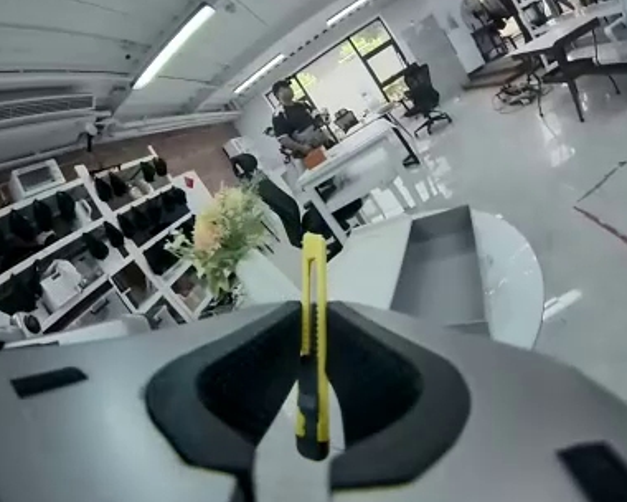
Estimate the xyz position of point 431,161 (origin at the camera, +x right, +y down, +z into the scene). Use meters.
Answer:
(1.378, -0.980, 2.559)

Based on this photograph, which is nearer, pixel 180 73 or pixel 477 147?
pixel 477 147

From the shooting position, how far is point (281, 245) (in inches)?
131.67

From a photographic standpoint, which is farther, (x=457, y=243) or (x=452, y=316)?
(x=457, y=243)

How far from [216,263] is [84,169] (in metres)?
2.513

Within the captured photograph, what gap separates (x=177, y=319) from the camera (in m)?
2.297

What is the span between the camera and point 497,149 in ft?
5.976

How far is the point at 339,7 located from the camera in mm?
2841

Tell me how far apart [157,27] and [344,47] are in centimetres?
320.5

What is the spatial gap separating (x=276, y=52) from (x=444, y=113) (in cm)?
309.2

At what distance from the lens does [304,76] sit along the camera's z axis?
380.0cm

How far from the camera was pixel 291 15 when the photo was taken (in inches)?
107.91

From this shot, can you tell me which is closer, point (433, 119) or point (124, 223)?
point (124, 223)

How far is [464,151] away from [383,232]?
2465mm

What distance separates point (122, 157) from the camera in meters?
2.735

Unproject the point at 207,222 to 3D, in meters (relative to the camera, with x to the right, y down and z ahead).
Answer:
(-0.160, -0.038, 0.356)

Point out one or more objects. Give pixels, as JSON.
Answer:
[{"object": "yellow utility knife", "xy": [311, 337]}]

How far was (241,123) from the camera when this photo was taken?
4131mm
